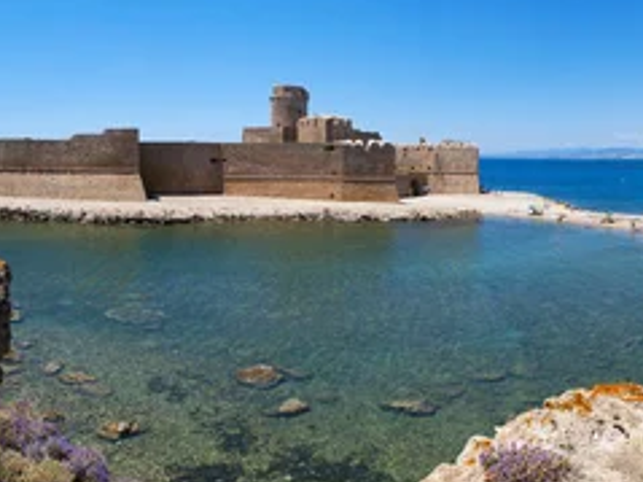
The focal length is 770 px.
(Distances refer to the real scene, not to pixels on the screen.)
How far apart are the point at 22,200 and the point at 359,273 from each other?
29.7 metres

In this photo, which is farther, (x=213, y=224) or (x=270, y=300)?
(x=213, y=224)

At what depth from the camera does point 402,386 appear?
495 inches

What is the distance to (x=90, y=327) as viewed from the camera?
56.4ft

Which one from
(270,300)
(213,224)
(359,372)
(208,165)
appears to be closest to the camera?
(359,372)

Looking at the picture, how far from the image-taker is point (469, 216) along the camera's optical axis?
145 feet

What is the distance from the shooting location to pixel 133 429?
35.5 ft

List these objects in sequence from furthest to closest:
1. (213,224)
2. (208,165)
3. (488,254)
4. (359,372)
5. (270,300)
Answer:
1. (208,165)
2. (213,224)
3. (488,254)
4. (270,300)
5. (359,372)

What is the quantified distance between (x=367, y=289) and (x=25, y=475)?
54.2ft

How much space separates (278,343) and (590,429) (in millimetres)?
9966

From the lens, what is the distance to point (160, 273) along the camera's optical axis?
24.9m

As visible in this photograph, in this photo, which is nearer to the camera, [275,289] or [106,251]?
[275,289]

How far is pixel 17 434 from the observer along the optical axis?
278 inches

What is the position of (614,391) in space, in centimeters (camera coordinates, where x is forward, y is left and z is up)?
(654, -259, -134)

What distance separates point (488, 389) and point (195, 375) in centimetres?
490

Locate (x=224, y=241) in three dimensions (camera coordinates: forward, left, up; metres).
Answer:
(33.65, 3.96, 0.02)

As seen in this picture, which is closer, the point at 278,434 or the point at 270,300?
the point at 278,434

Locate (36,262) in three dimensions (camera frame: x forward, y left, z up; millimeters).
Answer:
(27520, 9394, -697)

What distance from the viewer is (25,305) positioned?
64.6 ft

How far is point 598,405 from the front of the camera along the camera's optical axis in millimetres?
6316

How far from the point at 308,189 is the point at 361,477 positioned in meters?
39.8

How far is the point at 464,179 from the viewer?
2199 inches

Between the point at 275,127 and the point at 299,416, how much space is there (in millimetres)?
41953
